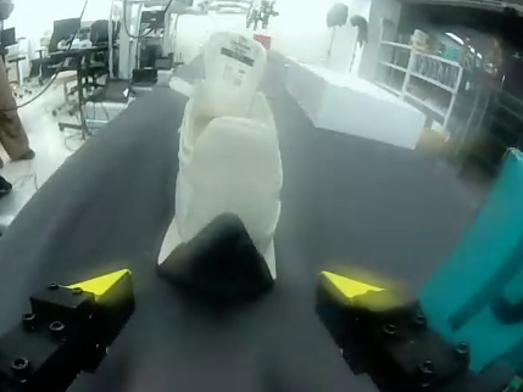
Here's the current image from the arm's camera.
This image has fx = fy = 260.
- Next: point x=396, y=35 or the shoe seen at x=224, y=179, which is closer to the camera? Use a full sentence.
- When point x=396, y=35 and the shoe seen at x=224, y=179 are compared by distance to the camera, the closer is the shoe seen at x=224, y=179.
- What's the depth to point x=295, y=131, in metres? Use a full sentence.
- Point x=295, y=131 sits 0.478 m from the camera.
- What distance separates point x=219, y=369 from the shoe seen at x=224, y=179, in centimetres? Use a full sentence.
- The distance of point x=219, y=369 from the shoe seen at x=224, y=179 is about 11.9 cm.
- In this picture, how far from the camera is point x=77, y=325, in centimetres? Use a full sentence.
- The distance between the lens and point x=77, y=325 is 5.4 cm.
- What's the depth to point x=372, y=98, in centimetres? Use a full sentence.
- The depth of point x=372, y=98 is 49.1 cm.
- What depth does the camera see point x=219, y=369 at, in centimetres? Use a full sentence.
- Point x=219, y=369 has a depth from the camera of 13.3 cm.
